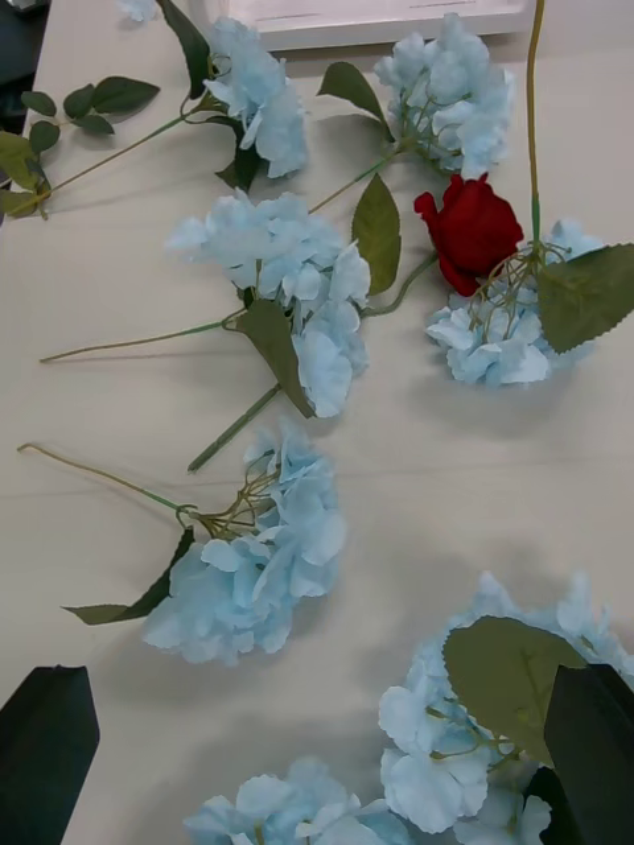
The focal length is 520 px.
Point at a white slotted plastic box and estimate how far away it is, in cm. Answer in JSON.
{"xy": [278, 24], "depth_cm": 54.3}
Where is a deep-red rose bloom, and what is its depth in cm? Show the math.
Location: (469, 233)
Opposite edges: (446, 189), (494, 268)
Size in pixels = sqrt((494 - 446)^2 + (268 - 189)^2) = 92 px
Physical size: about 7.4 cm
Distance from the camera = focal length * physical size / size in pixels = 520 * 7.4 / 92 = 41.8 cm
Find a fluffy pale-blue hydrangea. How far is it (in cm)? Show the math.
Location: (452, 101)
Opposite edges: (401, 40), (499, 158)
Size in pixels = sqrt((499 - 401)^2 + (158 - 40)^2) = 153 px
Physical size: about 13.9 cm
Distance from the camera = focal length * physical size / size in pixels = 520 * 13.9 / 153 = 47.2 cm
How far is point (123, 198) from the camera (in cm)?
52.7
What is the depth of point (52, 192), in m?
0.541
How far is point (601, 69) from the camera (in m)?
0.532
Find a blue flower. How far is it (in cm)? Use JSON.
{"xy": [307, 799], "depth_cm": 30.8}
